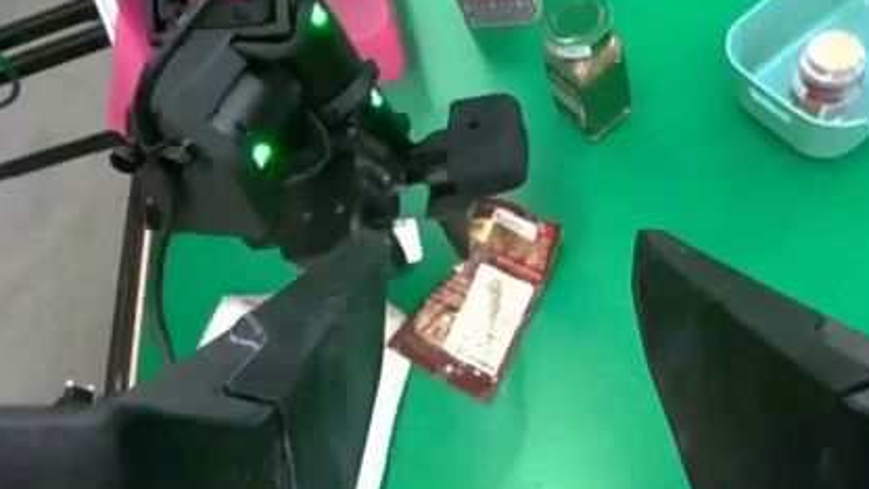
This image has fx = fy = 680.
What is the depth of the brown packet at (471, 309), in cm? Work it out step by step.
Real size ~ 12.0 cm
Edge pixels: (439, 375), (522, 209)
Size in the image = sqrt((522 - 439)**2 + (375 - 209)**2) = 186 px
Depth = focal length * real size / size in the image = 680 * 12.0 / 186 = 43.9 cm
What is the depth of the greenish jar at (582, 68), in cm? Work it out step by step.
Real size ~ 5.1 cm
Edge pixels: (547, 74), (625, 61)
Size in the image = sqrt((625 - 547)**2 + (74 - 61)**2) = 79 px
Depth = focal length * real size / size in the image = 680 * 5.1 / 79 = 43.9 cm
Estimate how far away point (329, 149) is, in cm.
33.7
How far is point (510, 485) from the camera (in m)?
0.396
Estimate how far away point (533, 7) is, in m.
0.564
